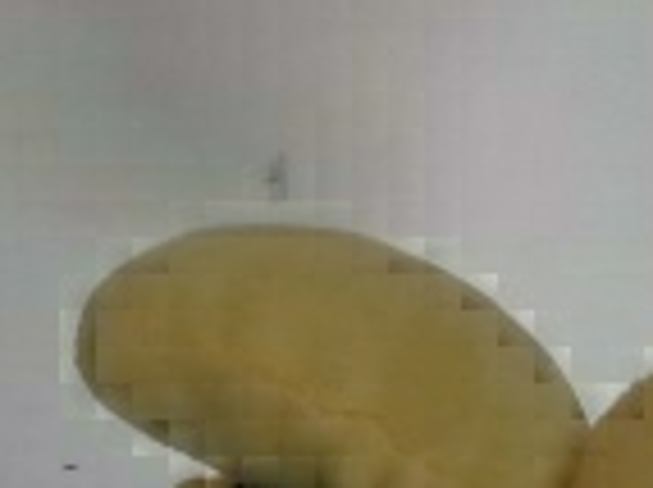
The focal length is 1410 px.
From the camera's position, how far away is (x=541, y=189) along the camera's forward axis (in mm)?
310

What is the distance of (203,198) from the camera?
29.9 cm

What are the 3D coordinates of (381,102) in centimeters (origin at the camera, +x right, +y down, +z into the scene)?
(1.2, -3.0, 30.4)

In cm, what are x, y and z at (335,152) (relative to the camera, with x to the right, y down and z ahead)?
(0.2, -2.0, 30.4)

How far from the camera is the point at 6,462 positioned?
29.0 centimetres

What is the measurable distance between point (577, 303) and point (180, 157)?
0.299 ft

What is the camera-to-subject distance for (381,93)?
0.996 feet

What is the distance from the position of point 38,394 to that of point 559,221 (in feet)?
0.386

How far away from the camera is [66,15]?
0.954 ft

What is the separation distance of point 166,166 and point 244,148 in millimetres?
17

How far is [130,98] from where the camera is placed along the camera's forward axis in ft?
0.969

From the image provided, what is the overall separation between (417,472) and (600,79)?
0.561 feet

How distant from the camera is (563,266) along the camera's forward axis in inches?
12.23

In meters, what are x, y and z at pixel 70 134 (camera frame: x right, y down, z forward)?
(-0.054, -0.023, 0.294)

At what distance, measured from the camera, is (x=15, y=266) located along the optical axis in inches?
11.52

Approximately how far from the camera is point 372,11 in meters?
0.300
